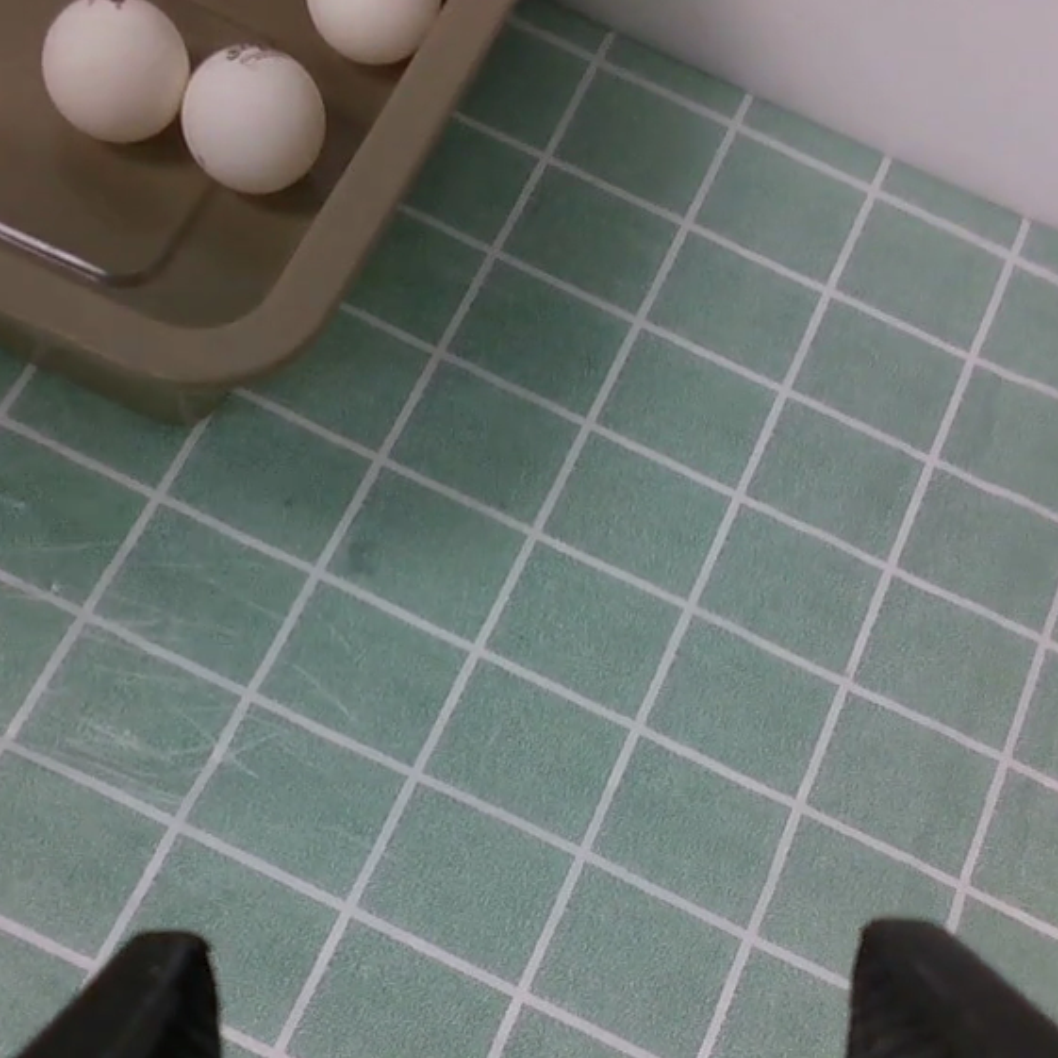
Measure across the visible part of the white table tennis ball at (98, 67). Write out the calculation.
Actual size ≈ 3.9 cm
Edges: (42, 67), (187, 67)
Size in pixels = 187 - 42 = 145 px
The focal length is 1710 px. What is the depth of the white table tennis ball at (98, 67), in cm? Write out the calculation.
Depth = focal length × actual size / size in pixels = 1710 × 3.9 / 145 = 46.0 cm
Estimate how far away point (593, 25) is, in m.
0.543
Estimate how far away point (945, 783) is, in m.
0.462
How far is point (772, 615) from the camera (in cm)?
47.3
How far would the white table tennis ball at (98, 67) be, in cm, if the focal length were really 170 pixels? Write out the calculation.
Depth = focal length × actual size / size in pixels = 170 × 3.9 / 145 = 4.6 cm
